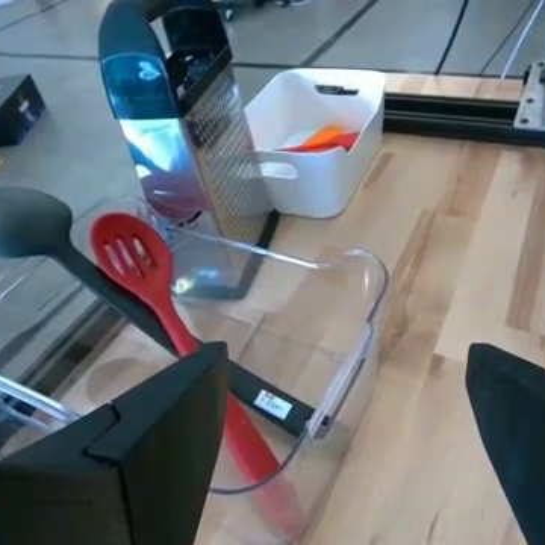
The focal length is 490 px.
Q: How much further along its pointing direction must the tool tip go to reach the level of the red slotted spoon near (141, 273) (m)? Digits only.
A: 0.257
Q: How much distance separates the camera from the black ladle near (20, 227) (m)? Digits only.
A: 0.368
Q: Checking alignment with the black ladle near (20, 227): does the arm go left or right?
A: left
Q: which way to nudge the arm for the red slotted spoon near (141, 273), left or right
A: left
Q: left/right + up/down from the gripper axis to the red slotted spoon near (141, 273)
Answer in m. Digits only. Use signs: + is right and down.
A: [-0.136, 0.070]
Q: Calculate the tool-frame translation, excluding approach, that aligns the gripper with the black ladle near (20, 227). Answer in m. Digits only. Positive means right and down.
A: [-0.226, 0.035]
